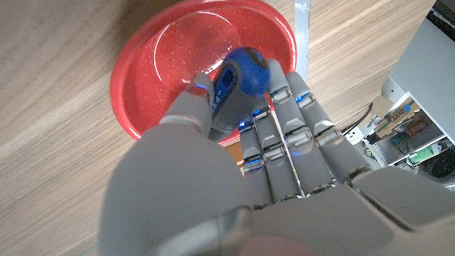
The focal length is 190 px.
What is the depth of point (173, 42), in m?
0.169
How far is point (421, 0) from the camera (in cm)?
26.4
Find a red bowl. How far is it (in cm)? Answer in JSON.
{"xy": [176, 65], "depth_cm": 18.7}
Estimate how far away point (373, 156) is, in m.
2.082
